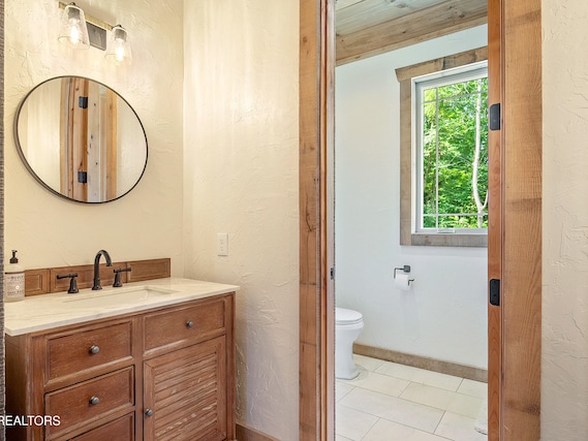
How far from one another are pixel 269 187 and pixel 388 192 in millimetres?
1481

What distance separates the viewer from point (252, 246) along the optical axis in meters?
1.86

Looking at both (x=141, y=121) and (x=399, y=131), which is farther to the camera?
(x=399, y=131)

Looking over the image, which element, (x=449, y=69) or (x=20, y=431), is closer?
(x=20, y=431)

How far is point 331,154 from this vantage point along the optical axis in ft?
5.44

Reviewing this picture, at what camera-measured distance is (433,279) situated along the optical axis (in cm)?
272

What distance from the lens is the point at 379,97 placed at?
9.88 ft

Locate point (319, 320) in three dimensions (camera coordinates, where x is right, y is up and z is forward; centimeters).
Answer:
(12, -46, 161)

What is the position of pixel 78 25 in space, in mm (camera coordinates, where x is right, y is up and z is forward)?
(-978, 884, 1618)

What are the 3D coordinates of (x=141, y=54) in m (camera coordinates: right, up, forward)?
(-0.84, 0.92, 1.97)

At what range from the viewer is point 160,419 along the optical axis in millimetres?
1432

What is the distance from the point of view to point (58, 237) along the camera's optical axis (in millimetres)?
1652

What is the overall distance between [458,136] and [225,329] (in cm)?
225

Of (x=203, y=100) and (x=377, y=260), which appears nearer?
(x=203, y=100)

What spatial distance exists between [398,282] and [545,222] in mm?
1760

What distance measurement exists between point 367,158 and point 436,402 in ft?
6.25

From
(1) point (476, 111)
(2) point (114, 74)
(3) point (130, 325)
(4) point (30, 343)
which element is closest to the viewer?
(4) point (30, 343)

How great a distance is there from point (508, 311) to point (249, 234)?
3.94 ft

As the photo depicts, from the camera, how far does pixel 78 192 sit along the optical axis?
1714 millimetres

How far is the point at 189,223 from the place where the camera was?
2.18 m

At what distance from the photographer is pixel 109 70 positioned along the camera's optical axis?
1.83 m

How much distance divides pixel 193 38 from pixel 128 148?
0.80 m

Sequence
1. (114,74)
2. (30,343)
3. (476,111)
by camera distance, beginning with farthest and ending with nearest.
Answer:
(476,111), (114,74), (30,343)
